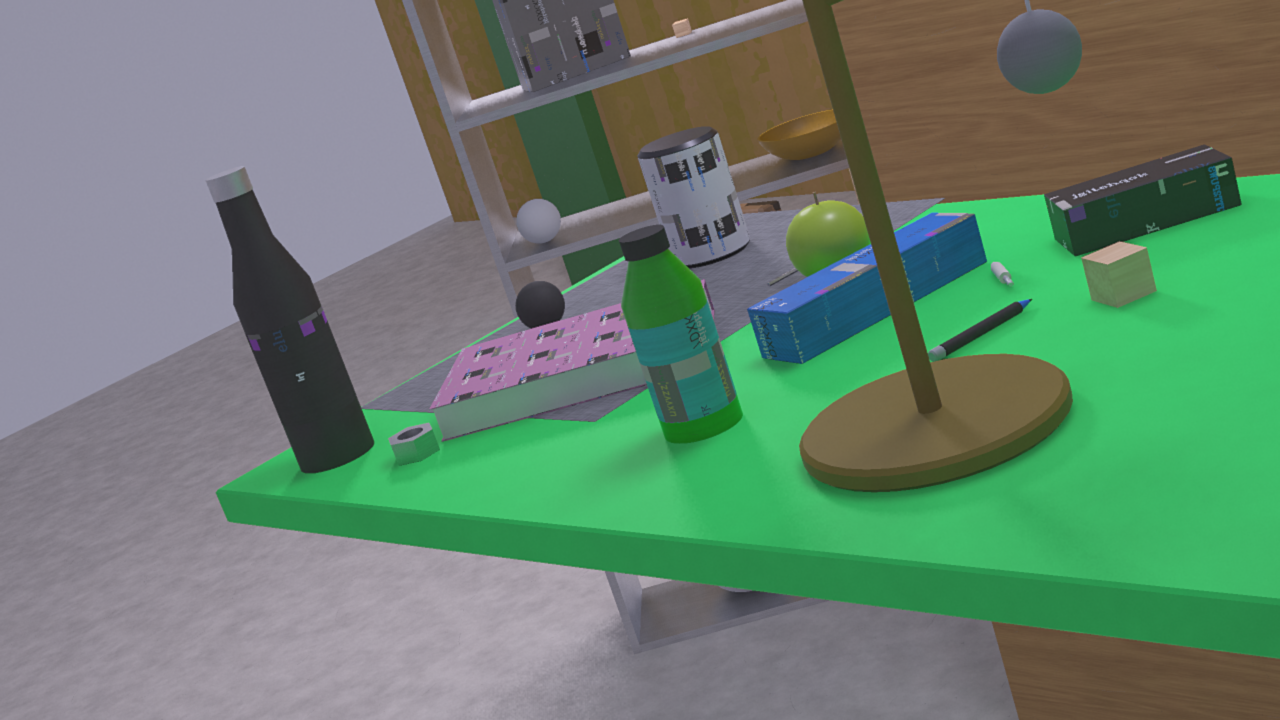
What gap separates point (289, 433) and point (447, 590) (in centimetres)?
190.3

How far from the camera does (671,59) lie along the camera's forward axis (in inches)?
91.49

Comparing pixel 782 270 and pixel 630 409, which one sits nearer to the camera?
pixel 630 409

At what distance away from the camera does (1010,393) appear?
92.1 cm

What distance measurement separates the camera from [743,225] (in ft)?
4.783

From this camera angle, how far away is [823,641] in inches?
96.94

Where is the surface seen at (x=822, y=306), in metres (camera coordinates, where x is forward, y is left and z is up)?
(1.126, -0.125, 0.037)

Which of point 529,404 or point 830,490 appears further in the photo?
point 529,404

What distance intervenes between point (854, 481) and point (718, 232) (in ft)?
1.894

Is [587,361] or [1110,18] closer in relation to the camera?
[587,361]

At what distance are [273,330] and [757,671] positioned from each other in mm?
1404

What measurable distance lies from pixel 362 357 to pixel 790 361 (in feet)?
13.093

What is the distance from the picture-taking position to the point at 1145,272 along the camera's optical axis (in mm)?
1036

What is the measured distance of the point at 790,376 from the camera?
1106 millimetres

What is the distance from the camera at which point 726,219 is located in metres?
1.439

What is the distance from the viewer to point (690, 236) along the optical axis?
56.62 inches

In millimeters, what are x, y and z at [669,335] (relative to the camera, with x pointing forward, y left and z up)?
(1024, -18, 15)
